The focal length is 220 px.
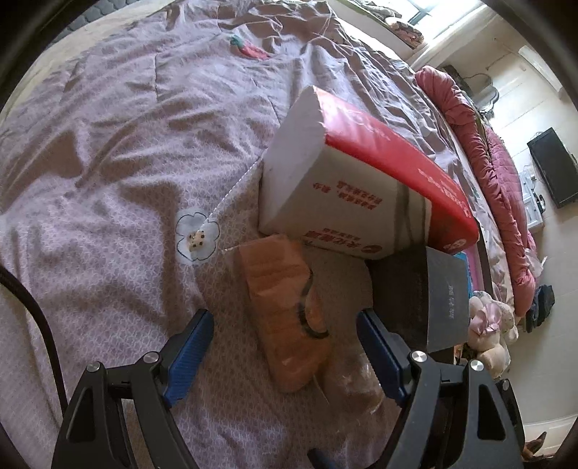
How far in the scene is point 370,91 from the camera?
1.069ft

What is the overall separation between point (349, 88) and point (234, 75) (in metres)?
0.212

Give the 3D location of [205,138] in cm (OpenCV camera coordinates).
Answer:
(-6.1, -8.5, 14.1)

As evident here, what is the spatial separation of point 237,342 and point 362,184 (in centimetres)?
10.6

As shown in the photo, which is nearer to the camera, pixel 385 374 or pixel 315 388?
pixel 385 374

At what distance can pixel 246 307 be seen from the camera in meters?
0.123

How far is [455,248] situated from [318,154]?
155 millimetres

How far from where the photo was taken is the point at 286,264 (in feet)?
0.404

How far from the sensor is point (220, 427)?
0.296 ft

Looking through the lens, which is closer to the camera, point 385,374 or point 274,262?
point 385,374

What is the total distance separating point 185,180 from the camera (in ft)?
0.400

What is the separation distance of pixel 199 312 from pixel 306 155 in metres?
0.093

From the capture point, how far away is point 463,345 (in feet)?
0.598

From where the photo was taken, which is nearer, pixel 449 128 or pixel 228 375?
pixel 228 375

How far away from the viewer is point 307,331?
0.125 metres

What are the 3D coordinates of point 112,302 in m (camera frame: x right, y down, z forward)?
(-0.089, 0.025, 0.085)

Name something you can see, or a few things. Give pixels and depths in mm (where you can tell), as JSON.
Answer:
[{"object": "dark box", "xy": [426, 300], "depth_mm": 124}, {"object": "purple quilt", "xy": [108, 162], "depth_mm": 107}, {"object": "pink rolled blanket", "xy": [475, 147]}, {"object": "orange soft pack", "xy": [289, 310], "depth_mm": 121}, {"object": "plush toy", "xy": [488, 331]}]

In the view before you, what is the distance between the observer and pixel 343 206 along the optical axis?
11.2 centimetres
